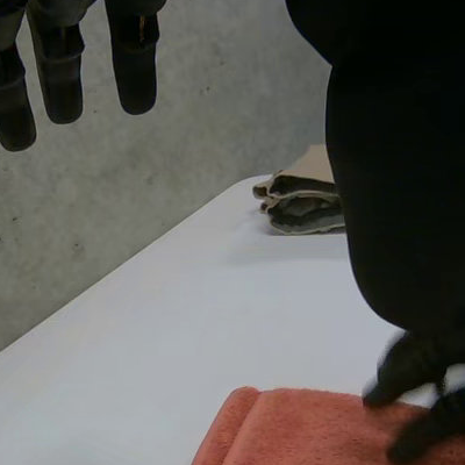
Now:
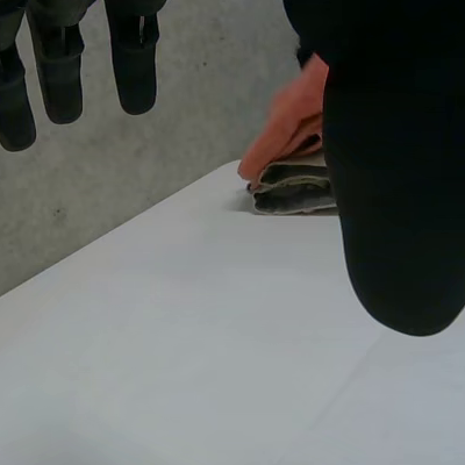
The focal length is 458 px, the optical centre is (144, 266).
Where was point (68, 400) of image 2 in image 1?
[104, 438]
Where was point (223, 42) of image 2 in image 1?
[224, 65]
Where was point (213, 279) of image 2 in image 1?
[236, 305]
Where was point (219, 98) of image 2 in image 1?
[224, 120]
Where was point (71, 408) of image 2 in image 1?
[108, 447]
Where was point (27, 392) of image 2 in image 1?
[63, 432]
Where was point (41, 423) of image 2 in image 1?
[80, 464]
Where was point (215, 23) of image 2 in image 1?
[215, 49]
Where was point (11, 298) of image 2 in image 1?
[36, 334]
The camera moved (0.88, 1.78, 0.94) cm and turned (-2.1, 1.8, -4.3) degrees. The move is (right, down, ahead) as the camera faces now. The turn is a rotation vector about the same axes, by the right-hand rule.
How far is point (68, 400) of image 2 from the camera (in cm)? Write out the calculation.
In image 1: (104, 438)
Lens distortion: small
Corrected for the turn = (104, 438) rotated by (2.1, -1.8, 4.3) degrees = (78, 416)
Parallax in y = 416 − 400 = 16 px
Pixels from centre = 416 − 266 = 150 px
Depth = (focal length × move down − pixels from centre × move ahead) ÷ parallax = (458 × 1.78 − 150 × 0.94) ÷ 16 = (815.24 − 141) ÷ 16 = 674.24 ÷ 16 = 42.1 cm
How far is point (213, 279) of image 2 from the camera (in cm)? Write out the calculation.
In image 1: (236, 305)
Lens distortion: small
Corrected for the turn = (236, 305) rotated by (2.1, -1.8, 4.3) degrees = (218, 294)
Parallax in y = 294 − 279 = 15 px
Pixels from centre = 294 − 266 = 28 px
Depth = (focal length × move down − pixels from centre × move ahead) ÷ parallax = (458 × 1.78 − 28 × 0.94) ÷ 15 = (815.24 − 26.32) ÷ 15 = 788.92 ÷ 15 = 52.6 cm
